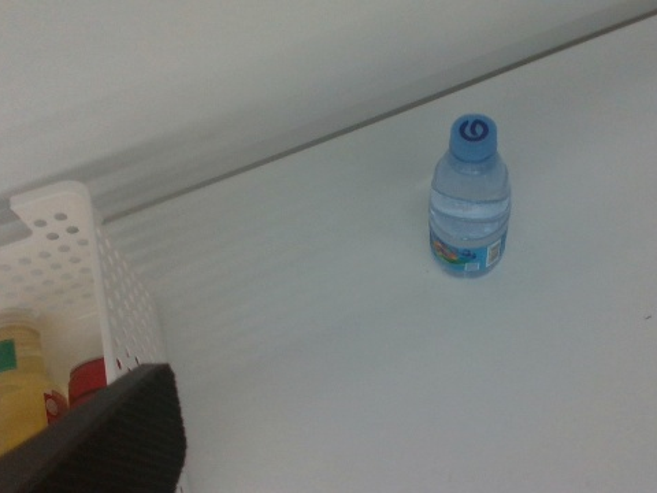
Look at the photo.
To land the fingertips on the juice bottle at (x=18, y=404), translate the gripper 27.8 cm left, 20.2 cm down and 28.0 cm forward.
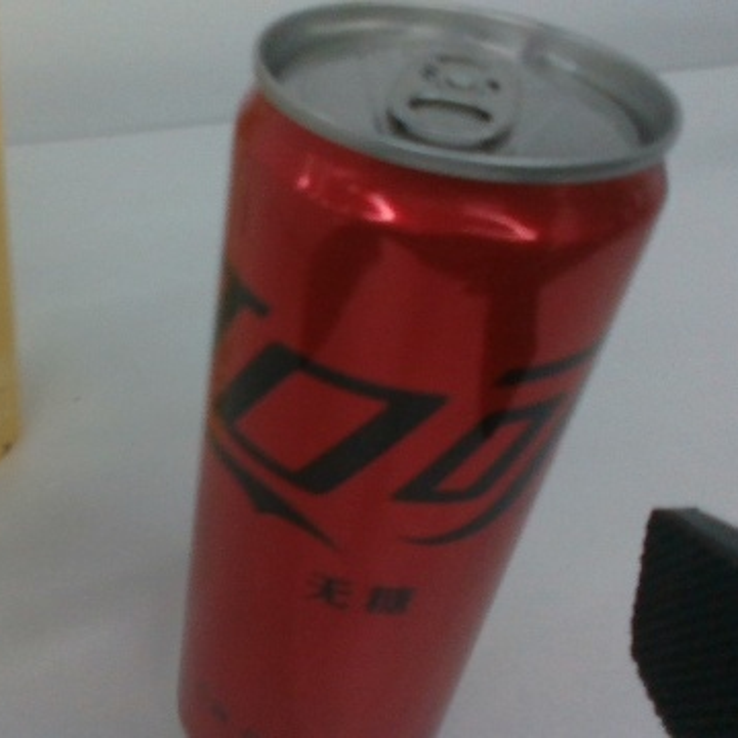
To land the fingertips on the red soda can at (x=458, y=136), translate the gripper 2.2 cm right, 5.6 cm up and 1.1 cm forward.
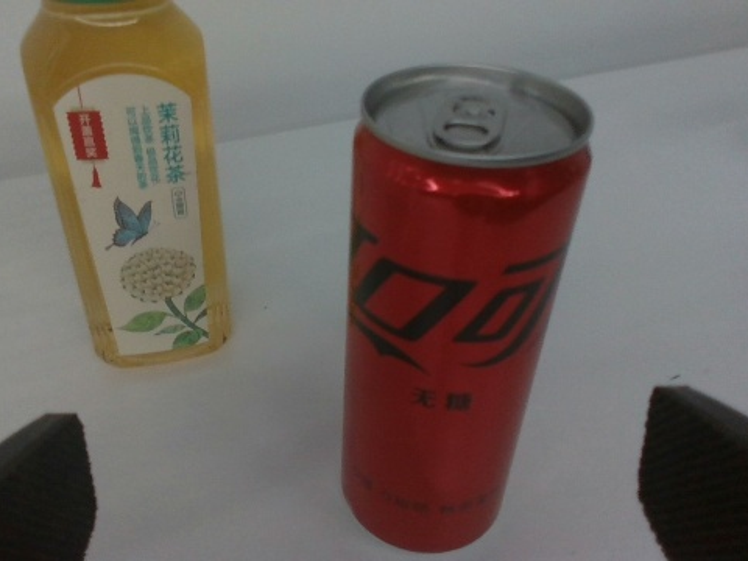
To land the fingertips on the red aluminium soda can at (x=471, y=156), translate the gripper 2.4 cm right, 4.1 cm up and 4.6 cm forward.
